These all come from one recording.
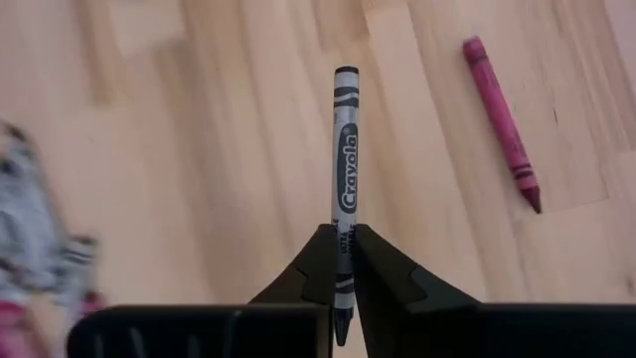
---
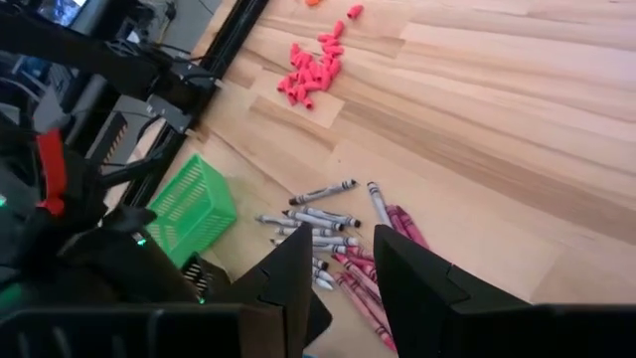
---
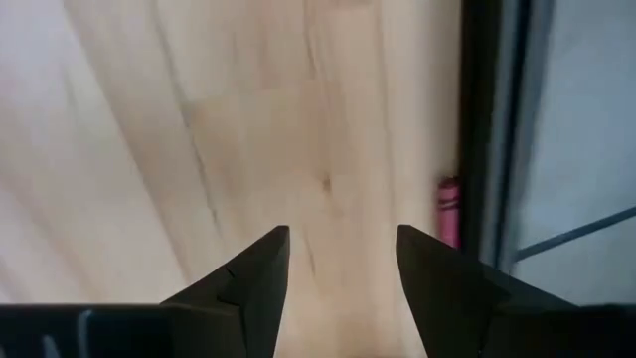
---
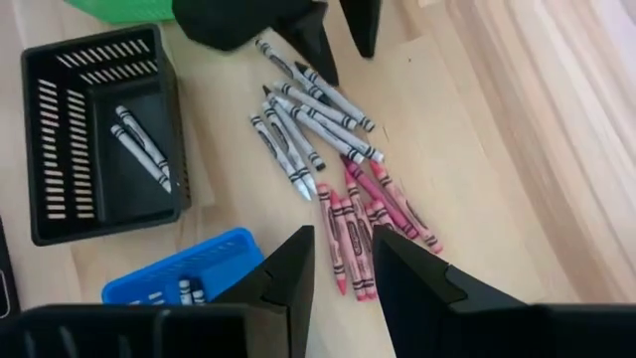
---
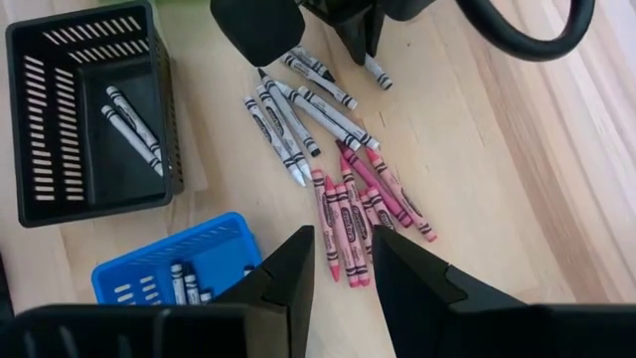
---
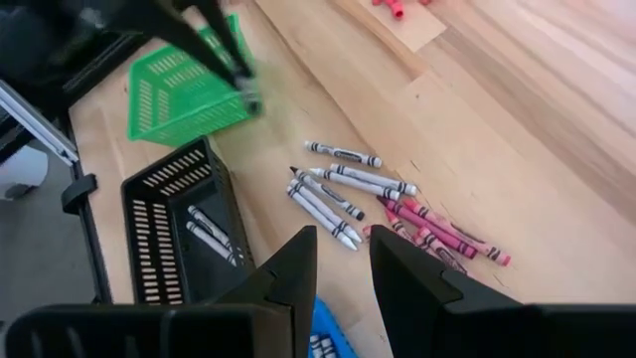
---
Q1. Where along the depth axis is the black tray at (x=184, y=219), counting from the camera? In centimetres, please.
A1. 35.9

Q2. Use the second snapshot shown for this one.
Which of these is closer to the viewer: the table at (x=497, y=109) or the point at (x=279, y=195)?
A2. table at (x=497, y=109)

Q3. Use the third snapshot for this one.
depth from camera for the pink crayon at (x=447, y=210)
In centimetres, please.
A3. 14.7

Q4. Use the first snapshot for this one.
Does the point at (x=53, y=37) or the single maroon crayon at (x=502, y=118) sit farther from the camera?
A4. point at (x=53, y=37)

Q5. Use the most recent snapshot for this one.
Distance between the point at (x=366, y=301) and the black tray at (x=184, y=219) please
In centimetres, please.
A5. 21.7

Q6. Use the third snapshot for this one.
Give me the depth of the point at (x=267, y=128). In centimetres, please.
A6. 11.8

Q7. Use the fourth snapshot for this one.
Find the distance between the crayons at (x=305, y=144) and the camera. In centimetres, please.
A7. 27.5

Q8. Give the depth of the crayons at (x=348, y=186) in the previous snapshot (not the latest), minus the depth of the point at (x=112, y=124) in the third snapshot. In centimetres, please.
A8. 16.2

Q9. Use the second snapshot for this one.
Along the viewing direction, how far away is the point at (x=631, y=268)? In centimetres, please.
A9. 21.3

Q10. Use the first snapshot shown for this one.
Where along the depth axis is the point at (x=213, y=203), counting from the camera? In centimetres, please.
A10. 17.6

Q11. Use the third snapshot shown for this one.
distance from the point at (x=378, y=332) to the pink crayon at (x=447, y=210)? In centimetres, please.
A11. 8.4

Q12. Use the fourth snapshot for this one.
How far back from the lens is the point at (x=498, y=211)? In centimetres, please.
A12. 26.4

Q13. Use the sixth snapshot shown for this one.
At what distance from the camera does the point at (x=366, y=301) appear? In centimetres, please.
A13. 27.1

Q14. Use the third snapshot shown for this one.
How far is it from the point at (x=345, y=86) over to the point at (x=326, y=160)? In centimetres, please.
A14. 3.0

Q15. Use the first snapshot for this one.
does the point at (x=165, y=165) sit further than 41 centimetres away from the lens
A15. Nope.

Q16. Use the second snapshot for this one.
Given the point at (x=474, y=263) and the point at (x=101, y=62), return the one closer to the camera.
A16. point at (x=474, y=263)

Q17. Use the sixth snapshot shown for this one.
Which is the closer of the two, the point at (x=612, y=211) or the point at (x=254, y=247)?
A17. point at (x=612, y=211)

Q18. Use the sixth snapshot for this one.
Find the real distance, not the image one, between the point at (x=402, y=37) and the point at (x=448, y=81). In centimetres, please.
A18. 7.3

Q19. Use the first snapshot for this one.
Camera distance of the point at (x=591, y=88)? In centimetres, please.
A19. 15.9

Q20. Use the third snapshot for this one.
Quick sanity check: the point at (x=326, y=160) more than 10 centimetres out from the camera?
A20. Yep.

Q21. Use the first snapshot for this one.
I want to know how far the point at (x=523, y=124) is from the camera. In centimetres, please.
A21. 16.1

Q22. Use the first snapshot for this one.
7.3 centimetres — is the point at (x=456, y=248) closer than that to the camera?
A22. Nope.

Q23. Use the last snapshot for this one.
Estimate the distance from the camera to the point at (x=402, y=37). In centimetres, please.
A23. 33.7

